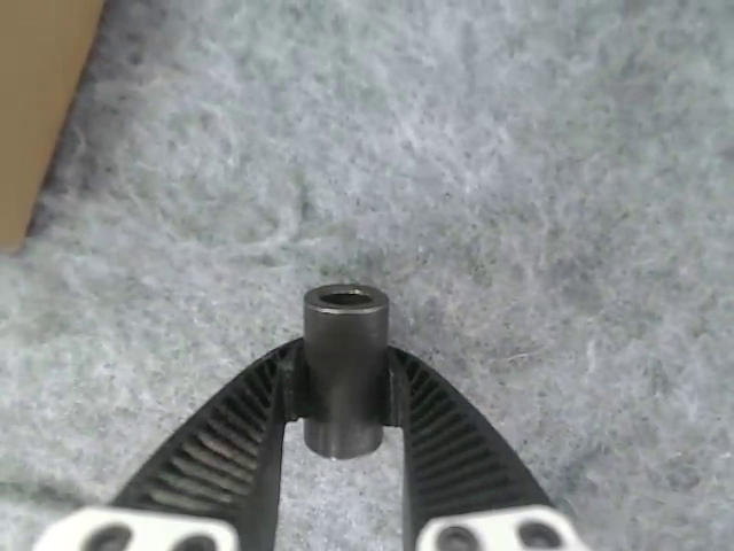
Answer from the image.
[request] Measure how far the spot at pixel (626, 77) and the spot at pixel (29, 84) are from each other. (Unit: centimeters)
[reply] 12.8 centimeters
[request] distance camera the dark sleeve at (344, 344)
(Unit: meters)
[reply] 0.110 meters
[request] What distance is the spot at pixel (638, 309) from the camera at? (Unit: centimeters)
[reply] 13.1 centimeters
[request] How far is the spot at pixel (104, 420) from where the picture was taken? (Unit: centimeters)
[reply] 13.3 centimeters
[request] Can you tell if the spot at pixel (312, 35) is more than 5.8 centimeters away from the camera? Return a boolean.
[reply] True
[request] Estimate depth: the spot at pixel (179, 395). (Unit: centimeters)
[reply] 13.2 centimeters
